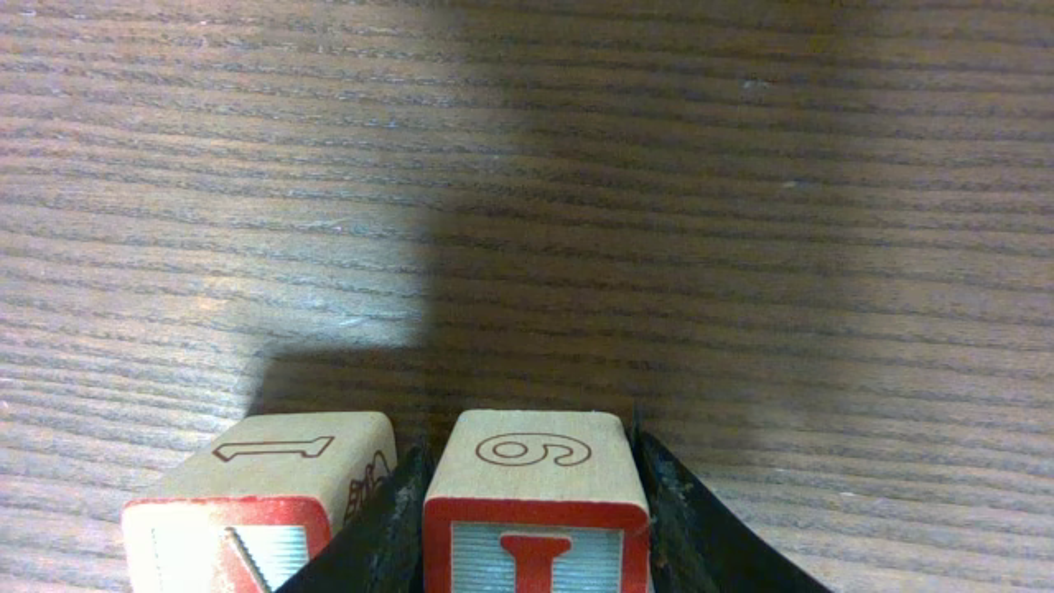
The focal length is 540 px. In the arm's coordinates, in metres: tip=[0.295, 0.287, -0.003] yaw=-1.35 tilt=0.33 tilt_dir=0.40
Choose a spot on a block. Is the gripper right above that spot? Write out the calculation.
Block: pixel (536, 503)
Going straight down, the gripper lands at: (520, 490)
Gap right in the picture: about 0.004 m
Gap up in the picture: about 0.008 m, after correcting for the viewing angle (in raw pixels, the point is below the landing spot)
Picture right, in the arm's axes = (cos(yaw), sin(yaw)) = (cos(-1.35), sin(-1.35)) = (0.219, -0.976)
Picture up, in the arm's axes = (-sin(yaw), cos(yaw)) = (0.976, 0.219)
Move = gap right * picture right + gap up * picture up = 0.004 * (0.219, -0.976) + 0.008 * (0.976, 0.219) = (0.009, -0.002) m
New position = tip + move = (0.295, 0.287) + (0.009, -0.002) = (0.304, 0.285) m
Distance to move = sqrt(0.009^2 + (-0.002)^2) = 0.009 m
Lined up (within 0.02 m)? 0.009 < 0.02, so yes
